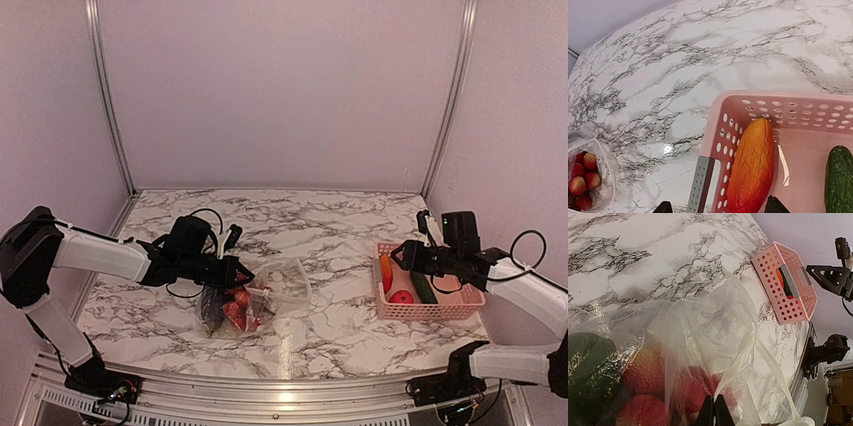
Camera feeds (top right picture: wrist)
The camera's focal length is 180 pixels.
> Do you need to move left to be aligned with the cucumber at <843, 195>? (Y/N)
N
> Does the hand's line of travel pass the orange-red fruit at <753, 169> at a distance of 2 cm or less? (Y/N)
N
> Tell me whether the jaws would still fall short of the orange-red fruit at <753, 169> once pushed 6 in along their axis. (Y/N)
N
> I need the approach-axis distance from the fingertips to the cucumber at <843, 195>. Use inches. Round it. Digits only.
1
